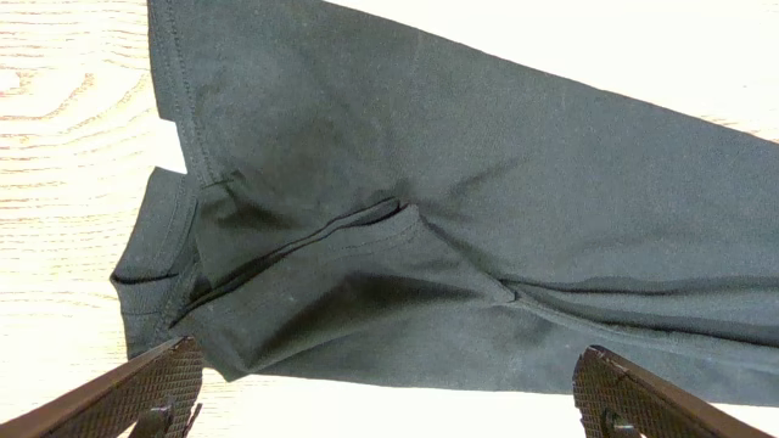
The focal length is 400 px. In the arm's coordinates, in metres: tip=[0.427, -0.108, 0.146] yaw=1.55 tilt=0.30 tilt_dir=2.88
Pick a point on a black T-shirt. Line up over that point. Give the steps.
Black T-shirt: at (444, 217)
Where the gripper would land: (371, 233)
Offset right in the image ≈ 0.045 m
Offset up in the image ≈ 0.011 m
Image right, in the arm's axes = (cos(yaw), sin(yaw)) = (cos(1.55), sin(1.55)) = (0.021, 1.000)
Image up, in the arm's axes = (-sin(yaw), cos(yaw)) = (-1.000, 0.021)
Move = offset right · image right + offset up · image up = 0.045 · (0.021, 1.000) + 0.011 · (-1.000, 0.021) = (-0.010, 0.045) m
Goal = tip + move = (0.427, -0.108) + (-0.010, 0.045) = (0.417, -0.063) m
Distance to move = √((-0.010)² + 0.045²) = 0.046 m
Lined up already (within 0.02 m)? 0.046 ≥ 0.02, so no
